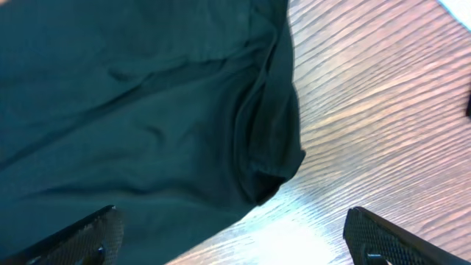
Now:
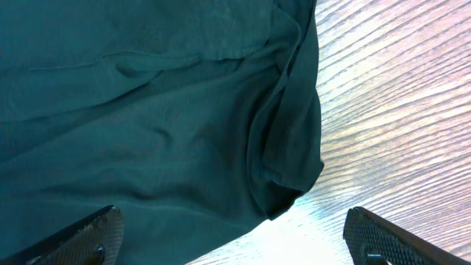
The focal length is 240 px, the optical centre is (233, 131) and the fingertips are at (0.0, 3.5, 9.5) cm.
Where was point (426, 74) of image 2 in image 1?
[392, 66]
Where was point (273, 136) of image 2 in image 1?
[256, 129]
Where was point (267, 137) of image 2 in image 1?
[251, 130]
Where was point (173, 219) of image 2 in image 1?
[169, 212]
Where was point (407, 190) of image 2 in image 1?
[382, 172]
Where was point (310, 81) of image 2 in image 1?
[287, 77]
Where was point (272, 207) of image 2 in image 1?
[260, 194]
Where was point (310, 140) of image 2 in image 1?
[290, 130]
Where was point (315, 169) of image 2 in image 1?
[296, 157]
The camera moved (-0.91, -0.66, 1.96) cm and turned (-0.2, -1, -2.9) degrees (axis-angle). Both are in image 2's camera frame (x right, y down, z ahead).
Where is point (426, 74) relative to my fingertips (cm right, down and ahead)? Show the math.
Match in image 1: (392, 66)
Lens distortion: small
Without the rotation = (392, 66) rotated by (0.2, 1, 2.9) degrees = (401, 73)
Shift in x = 401 - 426 = -25 px
Pixels from centre = 401 - 233 = 168 px
Depth = (focal length * move right - pixels from centre * move ahead) / shift = (240 * (-0.91) - 168 * 1.96) / (-25) = (-218.4 - 329.28) / (-25) = -547.68 / (-25) = 21.9 cm
Right of the camera ~ 17.9 cm
Down from the camera ~ -5.3 cm
From the fingertips = (right, down, depth) - fingertips = (17.9, -5.3, 21.9) - (0.0, 3.5, 9.5) = (17.9, -8.8, 12.4) cm
If I closed now, would that point be between the fingertips? no
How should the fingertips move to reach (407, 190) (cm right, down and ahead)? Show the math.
Match in image 1: (382, 172)
Lens distortion: small
Without the rotation = (382, 172) rotated by (0.2, 1, 2.9) degrees = (385, 179)
Shift in x = 385 - 407 = -22 px
Pixels from centre = 385 - 233 = 152 px
Depth = (focal length * move right - pixels from centre * move ahead) / shift = (240 * (-0.91) - 152 * 1.96) / (-22) = (-218.4 - 297.92) / (-22) = -516.32 / (-22) = 23.5 cm
Right of the camera ~ 17.3 cm
Down from the camera ~ 5.8 cm
From the fingertips = (right, down, depth) - fingertips = (17.3, 5.8, 23.5) - (0.0, 3.5, 9.5) = (17.3, 2.3, 14.0) cm
If I closed now, would that point be between the fingertips? no
